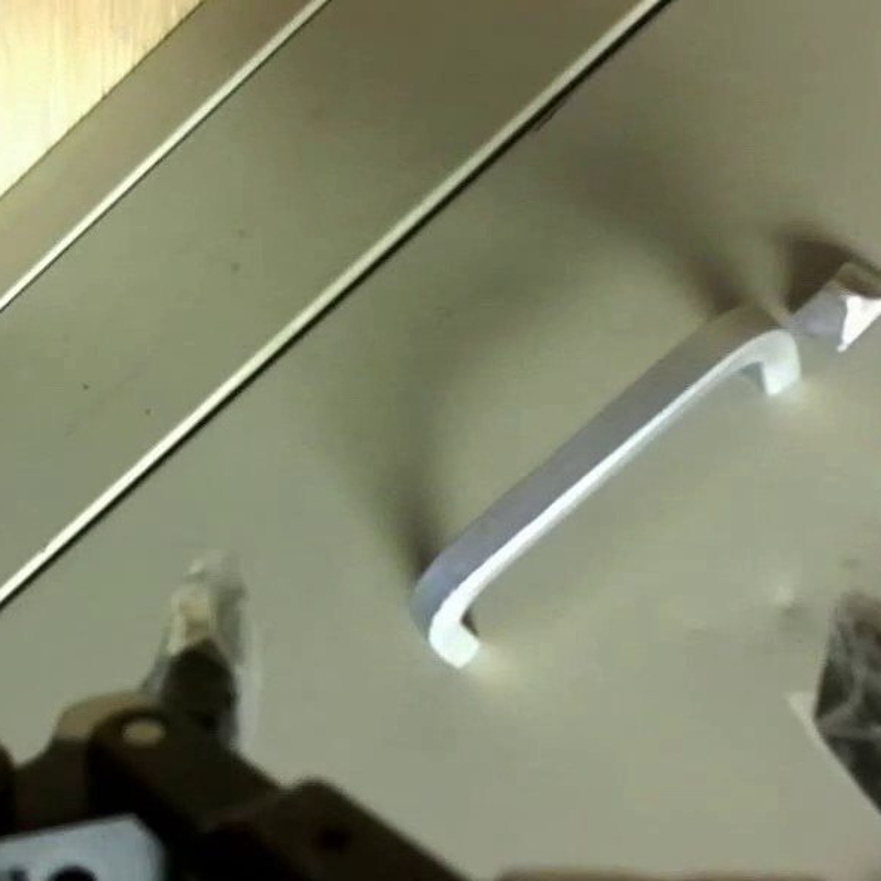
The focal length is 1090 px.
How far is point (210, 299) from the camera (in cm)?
28.2
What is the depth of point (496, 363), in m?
0.244
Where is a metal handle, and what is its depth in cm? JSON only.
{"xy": [741, 344], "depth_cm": 19.4}
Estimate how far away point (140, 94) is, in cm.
31.7
